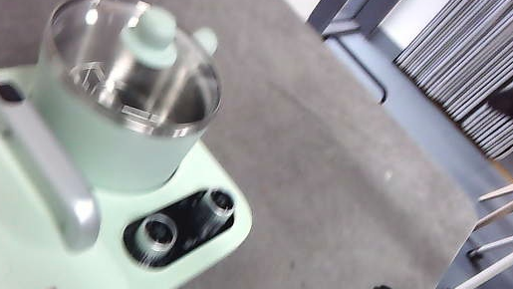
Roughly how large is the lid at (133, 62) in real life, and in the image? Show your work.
Actual size ≈ 15.7 cm
Edge pixels: (49, 26), (218, 100)
Size in the image = √((218 - 49)² + (100 - 26)²) = 184 px
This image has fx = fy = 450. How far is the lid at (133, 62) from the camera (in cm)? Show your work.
Distance = focal length × actual size / size in the image = 450 × 15.7 / 184 = 38.4 cm
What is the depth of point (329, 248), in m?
0.599
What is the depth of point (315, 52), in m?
0.928
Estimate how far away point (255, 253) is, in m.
0.532
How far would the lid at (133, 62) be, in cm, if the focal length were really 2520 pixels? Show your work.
Distance = focal length × actual size / size in the image = 2520 × 15.7 / 184 = 215.0 cm
